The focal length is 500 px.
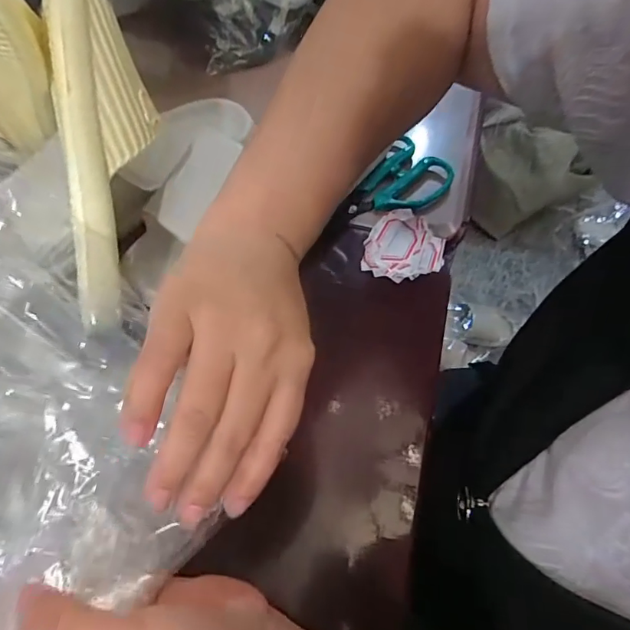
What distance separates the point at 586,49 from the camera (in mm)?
222

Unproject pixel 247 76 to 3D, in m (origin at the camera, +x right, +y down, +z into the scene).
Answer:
(-0.073, -0.258, 0.540)

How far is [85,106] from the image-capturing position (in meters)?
0.281

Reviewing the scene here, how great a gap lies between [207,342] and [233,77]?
1.414ft

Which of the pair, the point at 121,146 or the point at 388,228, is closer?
the point at 121,146

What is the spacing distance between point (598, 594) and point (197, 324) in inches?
7.81

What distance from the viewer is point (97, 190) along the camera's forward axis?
0.998 feet

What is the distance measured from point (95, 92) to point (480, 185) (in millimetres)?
1125

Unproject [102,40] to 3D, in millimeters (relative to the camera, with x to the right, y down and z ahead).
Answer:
(-123, -158, 288)

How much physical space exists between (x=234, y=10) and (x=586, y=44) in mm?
398

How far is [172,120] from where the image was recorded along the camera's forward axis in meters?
0.474

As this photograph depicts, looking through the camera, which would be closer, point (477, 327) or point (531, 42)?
point (531, 42)

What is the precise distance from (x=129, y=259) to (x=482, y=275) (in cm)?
108.1

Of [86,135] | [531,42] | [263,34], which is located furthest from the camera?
[263,34]

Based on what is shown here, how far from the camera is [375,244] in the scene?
398mm

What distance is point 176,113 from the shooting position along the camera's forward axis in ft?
1.570

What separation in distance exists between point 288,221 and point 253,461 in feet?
0.389

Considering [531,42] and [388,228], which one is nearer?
[531,42]

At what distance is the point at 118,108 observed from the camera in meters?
0.298

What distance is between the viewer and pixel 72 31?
27.0 centimetres

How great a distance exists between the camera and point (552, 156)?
1.216m

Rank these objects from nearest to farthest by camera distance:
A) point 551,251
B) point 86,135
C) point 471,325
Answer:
point 86,135 < point 471,325 < point 551,251

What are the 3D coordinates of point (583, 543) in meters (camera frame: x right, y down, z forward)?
(0.117, 0.100, 0.218)
